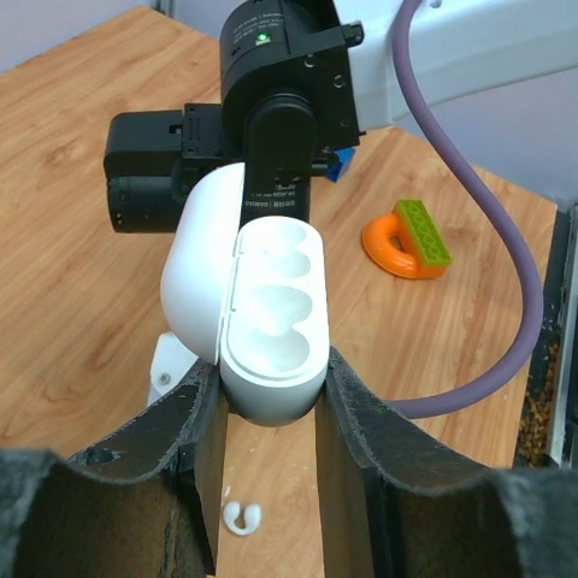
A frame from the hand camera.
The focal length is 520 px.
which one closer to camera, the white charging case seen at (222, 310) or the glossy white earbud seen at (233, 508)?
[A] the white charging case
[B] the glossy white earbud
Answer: A
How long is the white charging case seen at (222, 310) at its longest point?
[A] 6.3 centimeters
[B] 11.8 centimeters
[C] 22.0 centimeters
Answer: A
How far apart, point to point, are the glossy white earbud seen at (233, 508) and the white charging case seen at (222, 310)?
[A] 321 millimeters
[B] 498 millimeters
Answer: A
